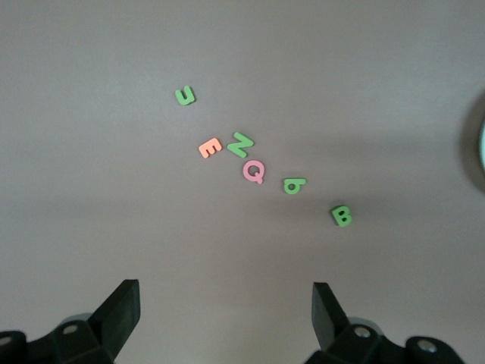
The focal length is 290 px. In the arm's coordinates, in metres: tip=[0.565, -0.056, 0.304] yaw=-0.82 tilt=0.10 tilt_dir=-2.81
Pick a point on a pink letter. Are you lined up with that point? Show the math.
Pink letter: at (256, 177)
Spot straight below the gripper: (246, 189)
Offset right in the picture ≈ 0.016 m
Offset up in the picture ≈ 0.020 m
Picture right, in the arm's axes = (cos(yaw), sin(yaw)) = (cos(-0.82), sin(-0.82)) = (0.682, -0.731)
Picture up, in the arm's axes = (-sin(yaw), cos(yaw)) = (0.731, 0.682)
Move = offset right * picture right + offset up * picture up = 0.016 * (0.682, -0.731) + 0.020 * (0.731, 0.682) = (0.026, 0.002) m
Goal = tip + move = (0.565, -0.056) + (0.026, 0.002) = (0.591, -0.054) m
Length of the move = sqrt(0.026^2 + 0.002^2) = 0.026 m
Lined up (within 0.02 m)? 0.026 >= 0.02, so no
